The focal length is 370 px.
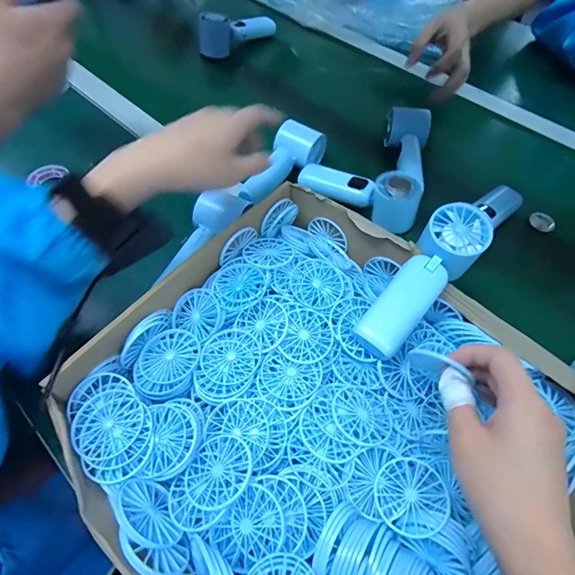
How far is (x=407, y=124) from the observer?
1.698 feet

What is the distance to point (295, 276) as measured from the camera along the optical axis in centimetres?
35.7

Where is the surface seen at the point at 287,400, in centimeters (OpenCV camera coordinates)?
(0.0, 9.1, 29.8)

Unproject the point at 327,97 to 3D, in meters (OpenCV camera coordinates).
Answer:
(0.095, -0.449, 0.876)

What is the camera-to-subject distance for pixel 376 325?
31.3 centimetres

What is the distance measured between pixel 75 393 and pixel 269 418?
0.15m

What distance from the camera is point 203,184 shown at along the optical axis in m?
0.31

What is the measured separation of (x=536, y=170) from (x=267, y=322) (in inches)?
38.28

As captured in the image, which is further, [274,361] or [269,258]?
[269,258]

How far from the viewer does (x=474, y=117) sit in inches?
40.65

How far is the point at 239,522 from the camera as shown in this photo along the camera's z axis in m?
0.25

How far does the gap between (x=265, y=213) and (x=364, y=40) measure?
1.983ft

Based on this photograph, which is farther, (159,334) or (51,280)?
(159,334)

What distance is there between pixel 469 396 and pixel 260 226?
245mm

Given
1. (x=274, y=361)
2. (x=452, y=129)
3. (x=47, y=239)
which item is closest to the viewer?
(x=47, y=239)

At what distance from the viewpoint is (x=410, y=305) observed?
1.033 ft

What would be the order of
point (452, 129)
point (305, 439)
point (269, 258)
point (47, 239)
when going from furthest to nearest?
1. point (452, 129)
2. point (269, 258)
3. point (305, 439)
4. point (47, 239)

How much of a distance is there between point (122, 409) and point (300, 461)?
0.462 feet

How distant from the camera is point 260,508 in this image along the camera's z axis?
0.25m

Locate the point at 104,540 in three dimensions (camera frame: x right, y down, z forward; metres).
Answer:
(-0.113, 0.156, 0.229)

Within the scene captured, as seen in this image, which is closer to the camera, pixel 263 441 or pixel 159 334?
pixel 263 441

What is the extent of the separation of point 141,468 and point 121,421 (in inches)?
1.50

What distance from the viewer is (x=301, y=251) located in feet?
1.24
